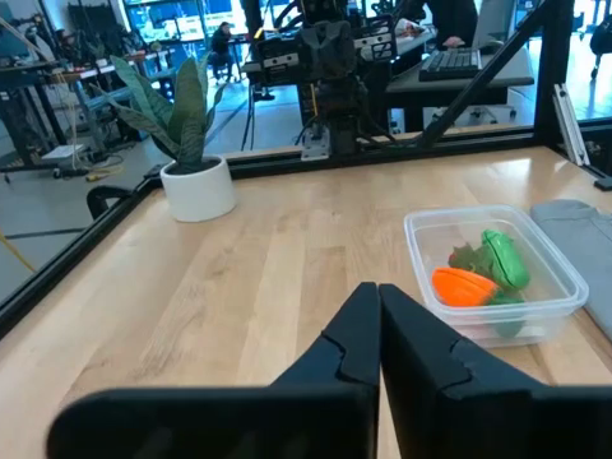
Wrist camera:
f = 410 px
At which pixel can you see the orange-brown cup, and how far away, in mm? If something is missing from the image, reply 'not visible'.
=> not visible
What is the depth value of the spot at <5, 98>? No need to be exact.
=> That's 4156 millimeters.
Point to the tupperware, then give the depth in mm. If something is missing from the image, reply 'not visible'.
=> <494, 273>, 362 millimeters
